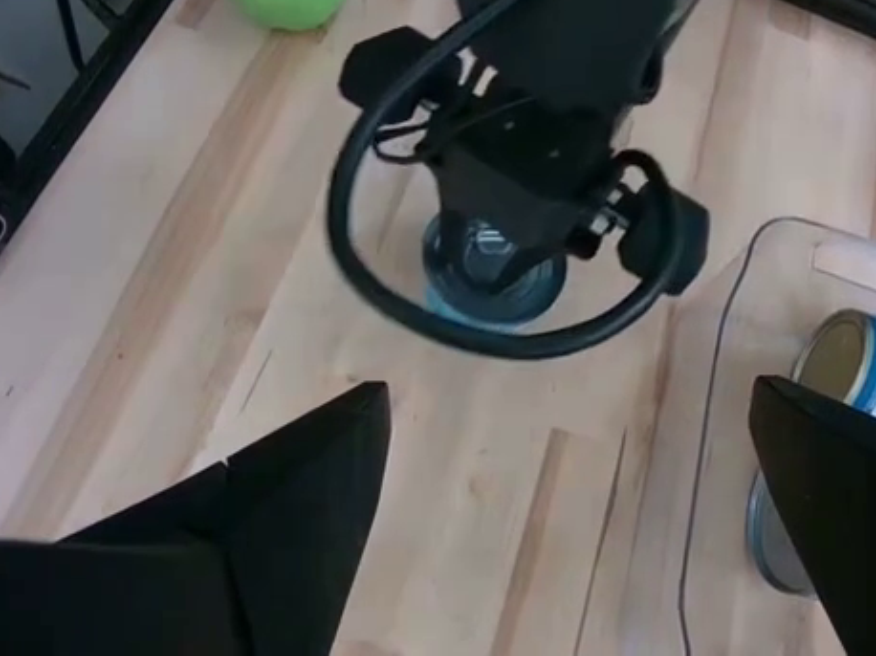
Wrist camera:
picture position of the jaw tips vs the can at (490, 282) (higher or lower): lower
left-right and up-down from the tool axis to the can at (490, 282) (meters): left 0.031; down 0.050
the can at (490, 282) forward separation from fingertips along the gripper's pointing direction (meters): 0.228
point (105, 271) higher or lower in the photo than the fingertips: higher
